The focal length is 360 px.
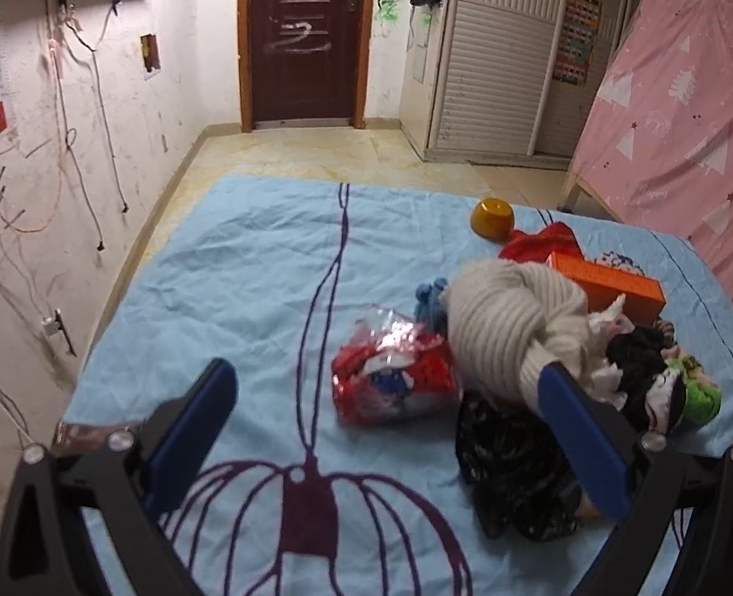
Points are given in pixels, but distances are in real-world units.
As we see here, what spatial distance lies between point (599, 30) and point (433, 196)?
2484mm

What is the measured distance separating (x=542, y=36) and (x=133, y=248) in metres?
2.426

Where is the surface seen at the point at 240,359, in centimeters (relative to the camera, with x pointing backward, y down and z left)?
(-19.9, 3.6, 7.2)

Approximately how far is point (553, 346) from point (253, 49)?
2621mm

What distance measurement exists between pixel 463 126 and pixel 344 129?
0.907 meters

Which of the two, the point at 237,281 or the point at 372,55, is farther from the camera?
the point at 372,55

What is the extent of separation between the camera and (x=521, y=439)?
135mm

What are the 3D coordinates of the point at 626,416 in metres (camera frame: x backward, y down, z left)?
(-0.154, 0.068, -0.140)

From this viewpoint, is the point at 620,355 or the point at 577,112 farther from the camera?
the point at 577,112

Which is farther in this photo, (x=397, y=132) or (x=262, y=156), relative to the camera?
(x=397, y=132)

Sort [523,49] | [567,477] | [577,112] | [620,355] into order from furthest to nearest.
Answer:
1. [577,112]
2. [523,49]
3. [620,355]
4. [567,477]

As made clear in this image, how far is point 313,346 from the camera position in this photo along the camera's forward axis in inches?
8.35

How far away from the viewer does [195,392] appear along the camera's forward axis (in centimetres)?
9.0

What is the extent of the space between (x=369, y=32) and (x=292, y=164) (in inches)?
42.15

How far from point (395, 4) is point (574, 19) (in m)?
1.187

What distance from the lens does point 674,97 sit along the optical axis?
3.120 ft

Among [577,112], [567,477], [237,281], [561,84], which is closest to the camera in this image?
[567,477]

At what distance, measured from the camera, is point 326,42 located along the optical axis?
6.595 ft

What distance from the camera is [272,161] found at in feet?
6.604

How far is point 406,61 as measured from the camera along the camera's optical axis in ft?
6.896

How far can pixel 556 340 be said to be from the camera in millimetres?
136

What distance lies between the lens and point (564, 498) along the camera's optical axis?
118 millimetres

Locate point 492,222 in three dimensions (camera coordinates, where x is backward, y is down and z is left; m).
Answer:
(-0.294, -0.064, -0.108)
